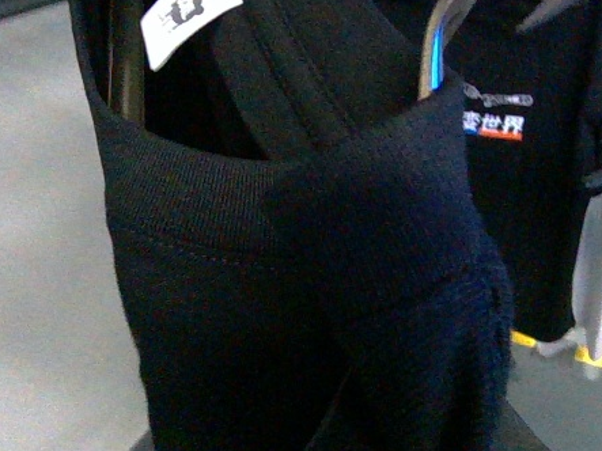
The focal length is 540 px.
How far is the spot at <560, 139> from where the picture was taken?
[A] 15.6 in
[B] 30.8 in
B

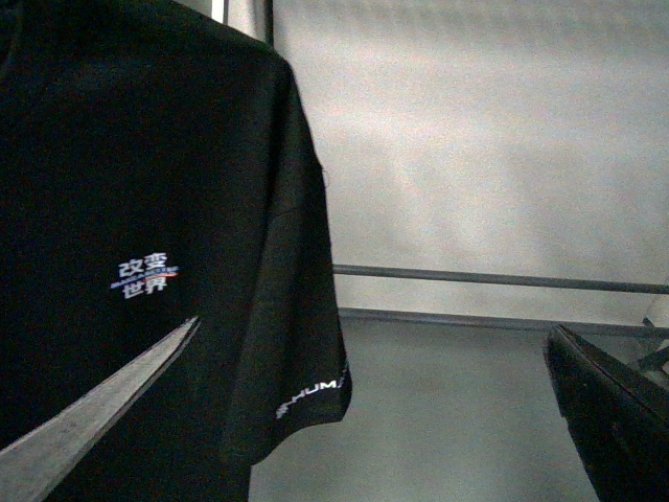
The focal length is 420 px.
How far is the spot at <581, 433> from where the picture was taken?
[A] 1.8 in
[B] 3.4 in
B

